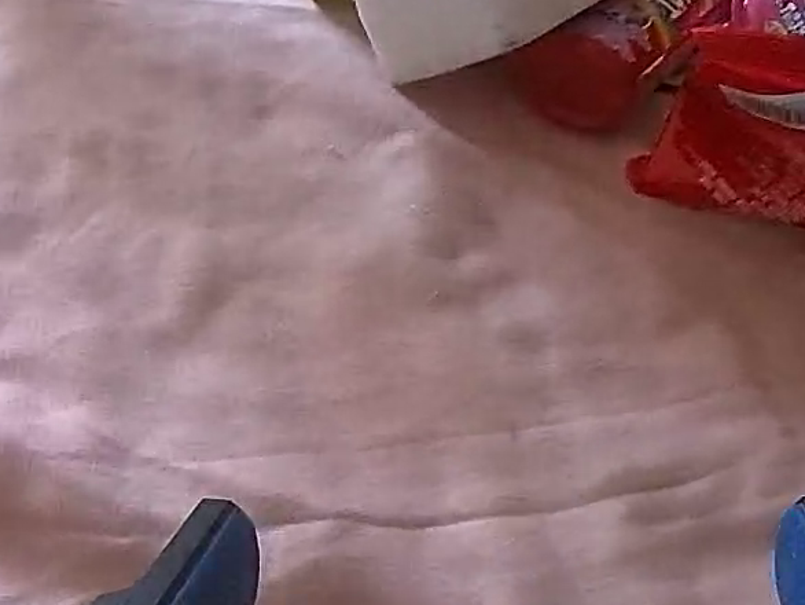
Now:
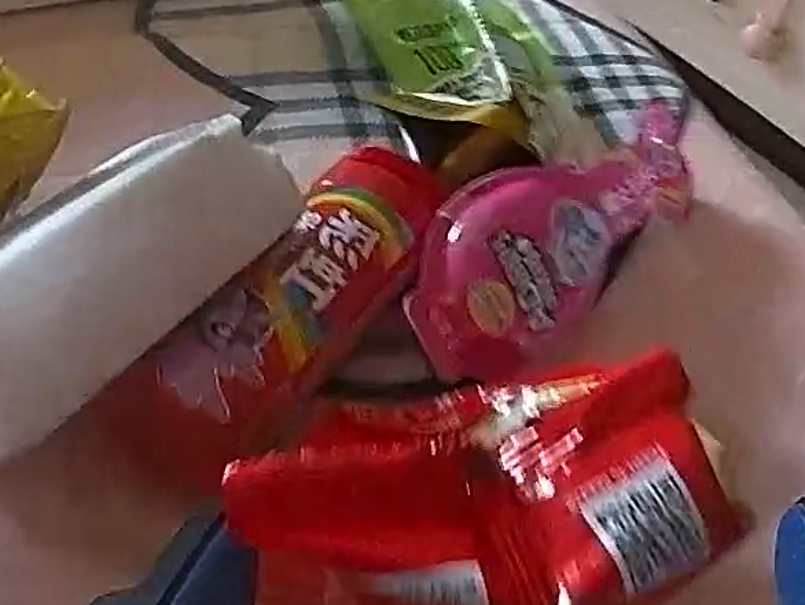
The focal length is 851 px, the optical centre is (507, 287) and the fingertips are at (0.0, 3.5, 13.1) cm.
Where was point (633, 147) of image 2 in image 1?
out of view
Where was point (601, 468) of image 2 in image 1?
out of view
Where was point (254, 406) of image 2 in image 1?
[646, 61]
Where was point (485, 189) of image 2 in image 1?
out of view
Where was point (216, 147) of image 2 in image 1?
out of view
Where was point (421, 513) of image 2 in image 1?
[797, 64]
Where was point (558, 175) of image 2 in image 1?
out of view
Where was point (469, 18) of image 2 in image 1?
out of view
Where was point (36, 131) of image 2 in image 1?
out of view
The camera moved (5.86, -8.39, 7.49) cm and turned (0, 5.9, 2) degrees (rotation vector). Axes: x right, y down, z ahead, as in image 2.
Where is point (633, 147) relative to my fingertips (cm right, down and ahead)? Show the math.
In image 1: out of view, so can't triangulate
Depth ≈ 22.3 cm
Right of the camera = (x − centre x) × depth ÷ focal length = (633 − 507) × 22.3 ÷ 851 = 3.3 cm
Down from the camera = (y − centre y) × depth ÷ focal length = (147 − 287) × 22.3 ÷ 851 = -3.7 cm
From the fingertips = (right, down, depth) − fingertips = (3.3, -3.7, 22.3) − (0.0, 3.5, 13.1) = (3.3, -7.2, 9.2) cm
Is that point where the fingertips would close? no
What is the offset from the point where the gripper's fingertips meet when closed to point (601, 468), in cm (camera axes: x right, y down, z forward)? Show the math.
In image 1: out of view, so can't triangulate
Depth ≈ 12.4 cm
Right of the camera = (x − centre x) × depth ÷ focal length = (601 − 507) × 12.4 ÷ 851 = 1.4 cm
Down from the camera = (y − centre y) × depth ÷ focal length = (468 − 287) × 12.4 ÷ 851 = 2.6 cm
From the fingertips = (right, down, depth) − fingertips = (1.4, 2.6, 12.4) − (0.0, 3.5, 13.1) = (1.4, -0.9, -0.7) cm
Is that point where the fingertips would close? yes
